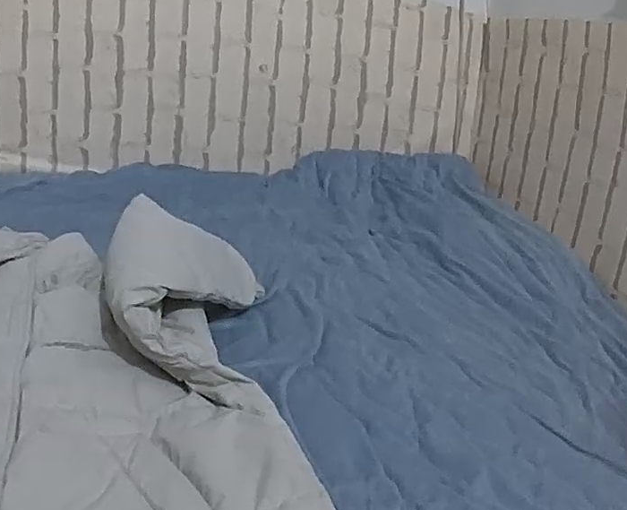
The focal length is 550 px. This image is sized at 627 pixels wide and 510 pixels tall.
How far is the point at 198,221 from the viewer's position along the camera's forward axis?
1038mm

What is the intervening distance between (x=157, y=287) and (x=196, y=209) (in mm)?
628

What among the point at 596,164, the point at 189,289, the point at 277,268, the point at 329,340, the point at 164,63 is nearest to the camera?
the point at 189,289

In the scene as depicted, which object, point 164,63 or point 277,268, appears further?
point 164,63

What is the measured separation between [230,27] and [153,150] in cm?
38.5

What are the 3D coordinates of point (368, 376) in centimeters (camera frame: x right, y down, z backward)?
(6.6, 13.6, -63.1)

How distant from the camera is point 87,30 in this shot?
1232 mm

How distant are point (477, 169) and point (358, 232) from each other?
0.67 m

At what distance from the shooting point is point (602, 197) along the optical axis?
112.0 cm

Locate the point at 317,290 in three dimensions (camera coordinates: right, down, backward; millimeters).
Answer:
(6, 53, -829)

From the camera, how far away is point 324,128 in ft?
4.92

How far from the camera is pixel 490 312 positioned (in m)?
0.88

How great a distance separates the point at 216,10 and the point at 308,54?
26.2 cm

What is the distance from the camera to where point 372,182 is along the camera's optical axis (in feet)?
4.55

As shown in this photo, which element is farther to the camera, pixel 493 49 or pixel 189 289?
pixel 493 49

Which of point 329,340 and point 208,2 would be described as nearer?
point 329,340

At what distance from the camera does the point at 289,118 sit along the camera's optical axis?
146.0 cm

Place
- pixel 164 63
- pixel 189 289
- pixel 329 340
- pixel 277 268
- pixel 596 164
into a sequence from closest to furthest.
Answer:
pixel 189 289 → pixel 329 340 → pixel 277 268 → pixel 596 164 → pixel 164 63

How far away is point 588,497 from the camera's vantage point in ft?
1.61

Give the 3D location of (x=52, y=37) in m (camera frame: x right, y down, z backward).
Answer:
(-0.600, -0.580, -1.208)

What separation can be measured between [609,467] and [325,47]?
3.959 feet

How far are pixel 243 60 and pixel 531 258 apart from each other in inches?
32.94

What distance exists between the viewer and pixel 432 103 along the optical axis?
5.142ft
